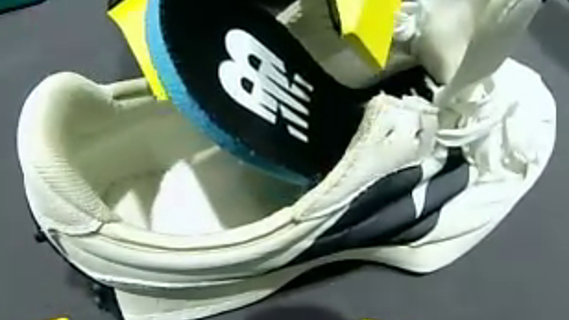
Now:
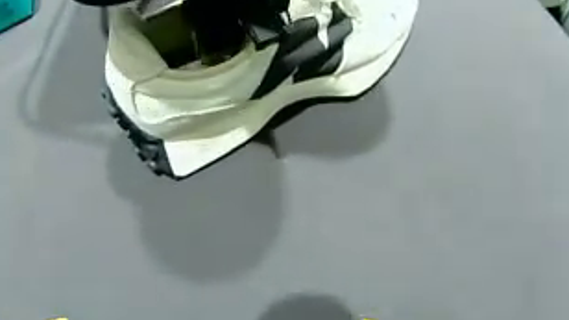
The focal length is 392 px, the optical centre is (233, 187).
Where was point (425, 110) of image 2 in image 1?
[512, 310]
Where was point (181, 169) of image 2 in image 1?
[137, 319]
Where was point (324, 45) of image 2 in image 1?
[417, 210]
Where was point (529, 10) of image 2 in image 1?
out of view
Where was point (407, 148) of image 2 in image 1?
out of view
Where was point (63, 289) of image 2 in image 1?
out of view
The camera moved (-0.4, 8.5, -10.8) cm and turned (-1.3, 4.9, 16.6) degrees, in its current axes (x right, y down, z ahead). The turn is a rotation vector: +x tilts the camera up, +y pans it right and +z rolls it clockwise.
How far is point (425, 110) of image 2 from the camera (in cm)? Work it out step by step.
In image 1: (512, 310)
Lens distortion: too large to triangulate
Depth by eye ≈ 29.8 cm
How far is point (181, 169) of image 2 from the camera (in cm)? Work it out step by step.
In image 1: (137, 319)
Lens distortion: too large to triangulate
Depth by eye ≈ 28.2 cm
